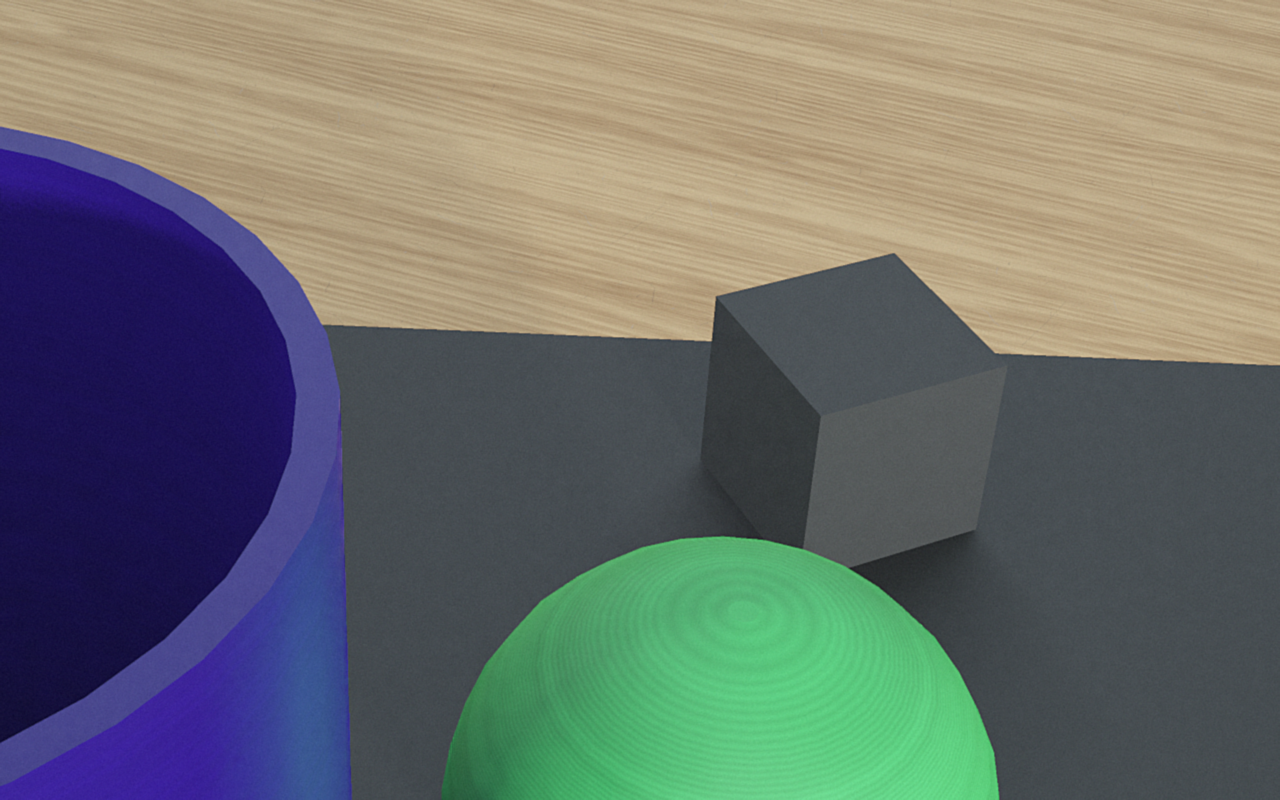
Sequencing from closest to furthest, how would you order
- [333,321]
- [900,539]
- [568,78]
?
[900,539] → [333,321] → [568,78]

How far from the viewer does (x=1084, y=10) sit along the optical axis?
1190 millimetres

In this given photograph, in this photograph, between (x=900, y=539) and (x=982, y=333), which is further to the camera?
(x=982, y=333)

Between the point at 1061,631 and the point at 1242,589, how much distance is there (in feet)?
0.091

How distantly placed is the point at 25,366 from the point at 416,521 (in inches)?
4.66

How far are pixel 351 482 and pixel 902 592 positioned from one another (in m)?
0.077

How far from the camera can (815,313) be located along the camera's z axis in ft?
0.998

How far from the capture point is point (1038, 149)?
3.528ft

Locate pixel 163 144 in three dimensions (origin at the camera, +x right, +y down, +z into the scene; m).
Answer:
(-0.216, -0.116, 1.034)

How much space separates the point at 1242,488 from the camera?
12.81 inches

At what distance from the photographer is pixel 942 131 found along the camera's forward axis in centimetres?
108.4

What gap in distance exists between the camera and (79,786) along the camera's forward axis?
0.133 m

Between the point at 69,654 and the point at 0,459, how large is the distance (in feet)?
0.076

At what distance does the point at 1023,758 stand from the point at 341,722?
134mm

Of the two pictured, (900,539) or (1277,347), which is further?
(1277,347)

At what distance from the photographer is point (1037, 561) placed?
1.017 ft

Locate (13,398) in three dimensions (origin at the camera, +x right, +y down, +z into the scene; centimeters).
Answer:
(-5.4, 0.0, 19.7)

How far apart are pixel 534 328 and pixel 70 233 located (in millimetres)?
754

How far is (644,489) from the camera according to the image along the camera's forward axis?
0.317m

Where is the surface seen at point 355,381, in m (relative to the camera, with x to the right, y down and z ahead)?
(-0.042, -0.003, 0.333)

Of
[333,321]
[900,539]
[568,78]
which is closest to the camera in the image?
[900,539]

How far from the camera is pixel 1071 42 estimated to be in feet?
3.811
